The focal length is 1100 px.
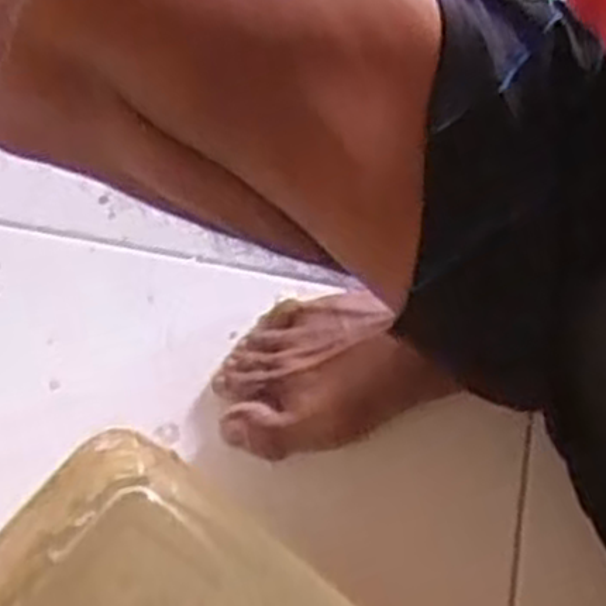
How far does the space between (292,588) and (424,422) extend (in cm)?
15.6

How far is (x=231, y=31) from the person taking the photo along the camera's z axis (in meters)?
0.39

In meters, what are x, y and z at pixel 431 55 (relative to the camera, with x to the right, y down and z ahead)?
(0.054, -0.104, 0.455)

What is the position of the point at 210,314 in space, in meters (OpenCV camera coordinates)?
(-0.062, 0.007, 0.741)

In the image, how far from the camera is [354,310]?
70.0 centimetres

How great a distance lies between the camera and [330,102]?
1.421ft

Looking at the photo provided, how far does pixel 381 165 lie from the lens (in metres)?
0.46

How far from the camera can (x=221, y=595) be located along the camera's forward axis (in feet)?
2.16

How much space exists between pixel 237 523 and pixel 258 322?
13.8 cm

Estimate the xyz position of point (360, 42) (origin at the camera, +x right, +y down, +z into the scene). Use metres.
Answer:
(0.022, -0.102, 0.426)

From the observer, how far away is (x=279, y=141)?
0.44 metres

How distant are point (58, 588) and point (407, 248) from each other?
1.027 ft

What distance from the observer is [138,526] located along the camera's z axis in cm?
67.2

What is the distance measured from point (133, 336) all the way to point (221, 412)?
7.8 cm

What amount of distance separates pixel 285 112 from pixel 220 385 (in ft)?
1.01

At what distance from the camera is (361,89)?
43.5 centimetres

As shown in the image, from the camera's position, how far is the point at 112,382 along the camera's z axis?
0.70 metres
